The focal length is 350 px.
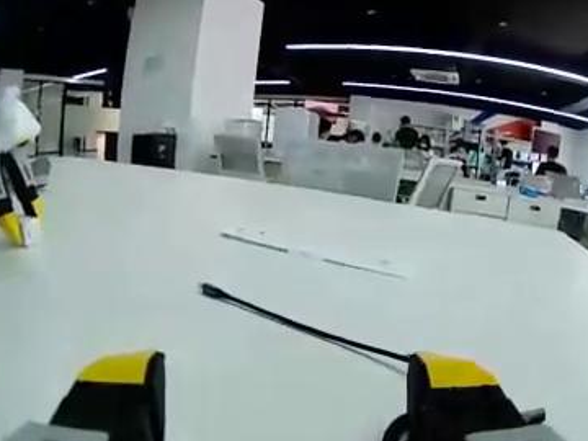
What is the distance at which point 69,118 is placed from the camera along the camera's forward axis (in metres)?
5.179

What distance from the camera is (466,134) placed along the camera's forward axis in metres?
4.759

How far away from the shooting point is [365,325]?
0.303 meters

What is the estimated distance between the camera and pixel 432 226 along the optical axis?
2.456 ft

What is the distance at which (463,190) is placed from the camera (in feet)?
7.035

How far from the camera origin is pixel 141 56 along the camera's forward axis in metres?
3.040

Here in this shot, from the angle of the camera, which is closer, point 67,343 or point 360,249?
point 67,343

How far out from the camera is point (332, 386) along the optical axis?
0.714 feet

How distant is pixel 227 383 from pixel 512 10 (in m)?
4.077

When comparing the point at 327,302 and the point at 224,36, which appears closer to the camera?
the point at 327,302

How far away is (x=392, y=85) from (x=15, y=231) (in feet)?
17.498

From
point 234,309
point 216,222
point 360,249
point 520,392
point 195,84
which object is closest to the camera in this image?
point 520,392

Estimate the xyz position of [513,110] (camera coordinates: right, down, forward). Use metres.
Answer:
(3.623, -1.773, 4.627)

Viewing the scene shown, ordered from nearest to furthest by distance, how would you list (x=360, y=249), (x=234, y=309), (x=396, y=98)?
(x=234, y=309) → (x=360, y=249) → (x=396, y=98)

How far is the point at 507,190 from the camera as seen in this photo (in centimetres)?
226.9

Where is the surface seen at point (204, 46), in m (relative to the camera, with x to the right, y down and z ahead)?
(-0.823, -1.616, 2.844)

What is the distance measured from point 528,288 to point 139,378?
0.495 meters

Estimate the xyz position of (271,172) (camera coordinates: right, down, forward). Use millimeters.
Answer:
(-182, -400, 2846)

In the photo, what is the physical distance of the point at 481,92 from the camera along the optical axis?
4.647 meters

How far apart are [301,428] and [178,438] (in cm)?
7.0

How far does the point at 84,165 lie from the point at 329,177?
1.083 meters

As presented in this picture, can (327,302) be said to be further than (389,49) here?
No

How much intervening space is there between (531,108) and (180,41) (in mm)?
5348
